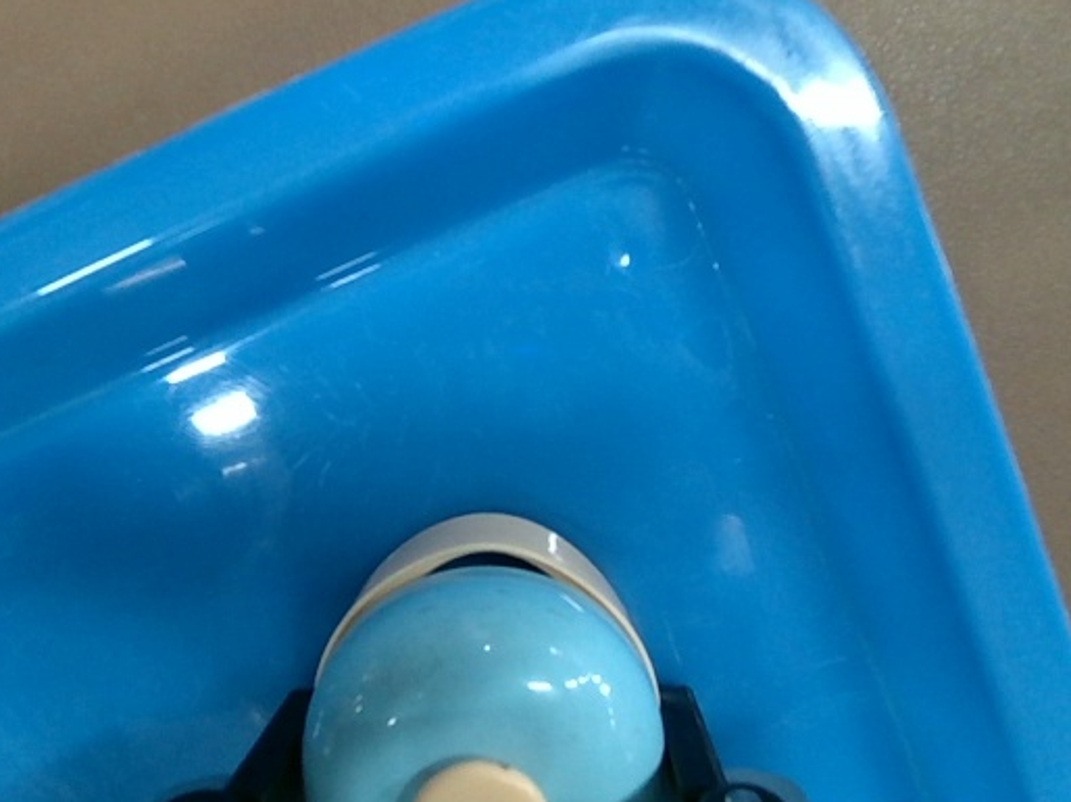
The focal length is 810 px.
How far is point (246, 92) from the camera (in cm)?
14.4
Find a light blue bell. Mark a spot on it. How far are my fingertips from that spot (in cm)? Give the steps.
Where the fingertips would meet: pixel (489, 721), depth ≈ 16.4 cm
Light blue bell: pixel (484, 757), depth ≈ 11.1 cm
Forward = object depth - fingertip depth = 11.1 - 16.4 = -5.3 cm
Right of the fingertips ≈ 0.3 cm
Down from the fingertips ≈ -1.4 cm
Straight-line distance = √(forward² + right² + down²) = √((-5.3)² + 0.3² + (-1.4)²) = 5.5 cm
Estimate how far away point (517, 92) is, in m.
0.111
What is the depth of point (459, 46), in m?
0.108
